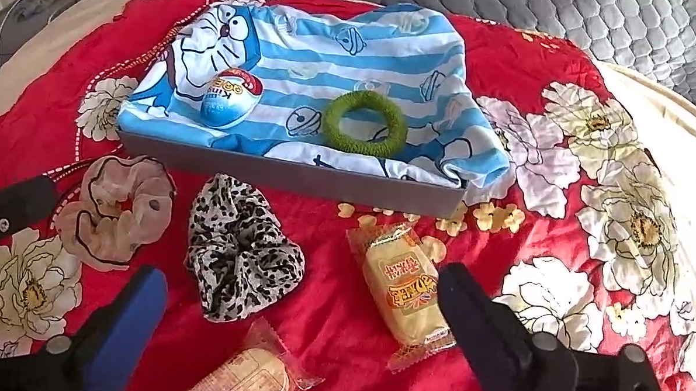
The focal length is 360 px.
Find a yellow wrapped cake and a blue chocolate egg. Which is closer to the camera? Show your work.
Yellow wrapped cake: pixel (404, 288), depth ≈ 20.5 cm
Blue chocolate egg: pixel (230, 99), depth ≈ 30.6 cm
Comparison: 20.5 < 30.6
Closer: yellow wrapped cake
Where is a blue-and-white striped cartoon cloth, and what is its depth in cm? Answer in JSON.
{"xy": [355, 57], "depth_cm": 40.5}
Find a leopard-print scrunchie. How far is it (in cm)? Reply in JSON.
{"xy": [243, 256], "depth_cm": 21.4}
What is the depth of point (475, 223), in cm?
25.3
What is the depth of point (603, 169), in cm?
27.6
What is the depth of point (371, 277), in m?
0.22
